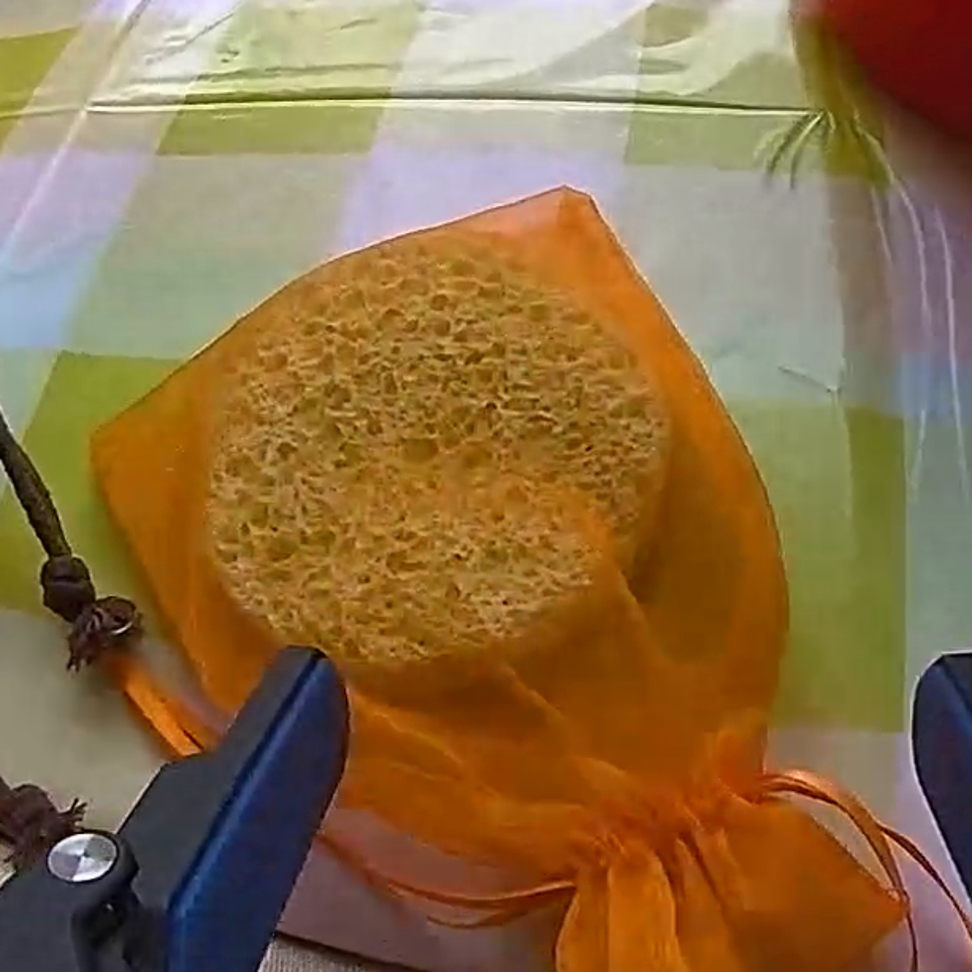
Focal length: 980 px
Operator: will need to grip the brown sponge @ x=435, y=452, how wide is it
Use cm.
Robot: about 7.4 cm
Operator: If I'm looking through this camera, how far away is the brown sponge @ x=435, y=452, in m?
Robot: about 0.150 m
